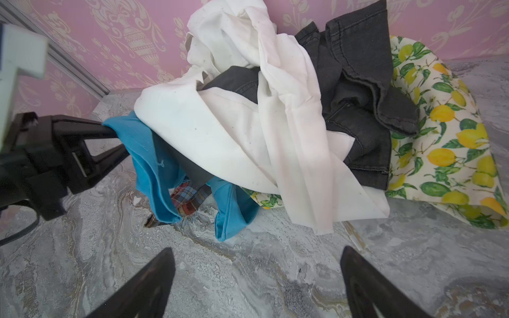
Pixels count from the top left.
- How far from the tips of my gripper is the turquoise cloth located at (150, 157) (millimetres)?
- around 155 mm
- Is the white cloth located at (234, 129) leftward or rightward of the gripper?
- left
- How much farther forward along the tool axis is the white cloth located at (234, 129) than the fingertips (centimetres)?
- around 14.5 cm
